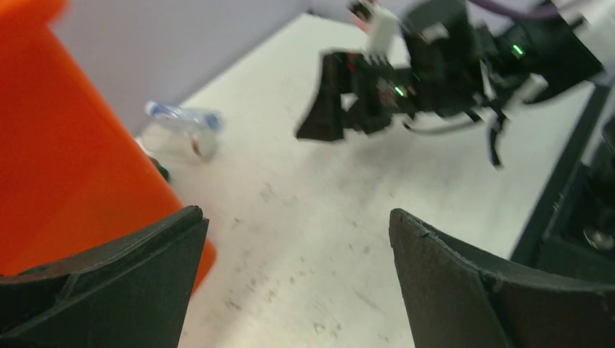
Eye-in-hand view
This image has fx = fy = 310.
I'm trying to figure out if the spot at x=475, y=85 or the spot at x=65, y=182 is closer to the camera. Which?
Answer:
The spot at x=65, y=182
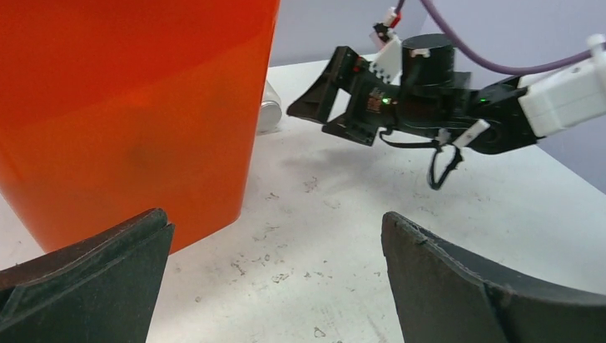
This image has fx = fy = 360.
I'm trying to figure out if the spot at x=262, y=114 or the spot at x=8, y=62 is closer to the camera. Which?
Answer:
The spot at x=8, y=62
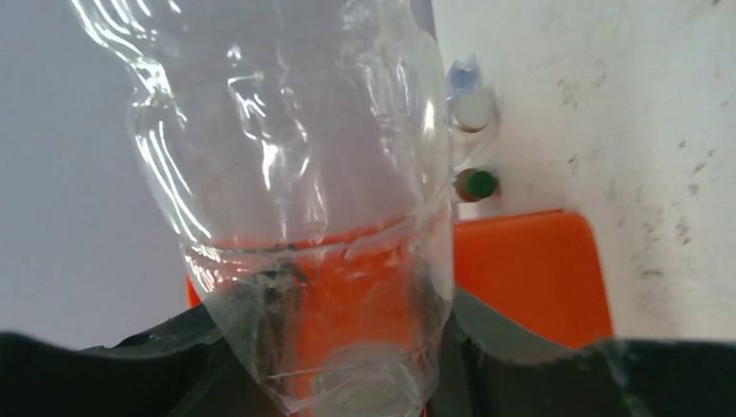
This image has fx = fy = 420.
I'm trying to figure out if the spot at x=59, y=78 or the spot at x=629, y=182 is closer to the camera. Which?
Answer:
The spot at x=629, y=182
